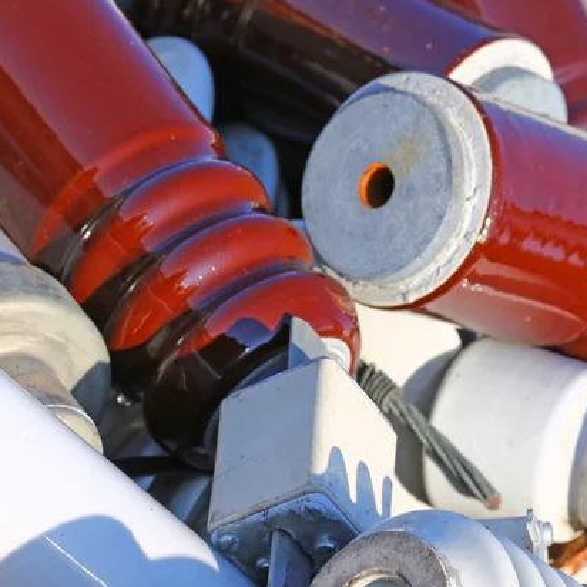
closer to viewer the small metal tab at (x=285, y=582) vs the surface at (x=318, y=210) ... the small metal tab at (x=285, y=582)
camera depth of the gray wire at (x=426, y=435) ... 32.3 inches
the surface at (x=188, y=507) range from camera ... 29.4 inches
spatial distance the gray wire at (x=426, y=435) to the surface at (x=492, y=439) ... 1.3 inches
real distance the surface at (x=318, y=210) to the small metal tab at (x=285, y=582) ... 7.9 inches
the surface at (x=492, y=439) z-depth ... 32.9 inches
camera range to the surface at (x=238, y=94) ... 38.0 inches
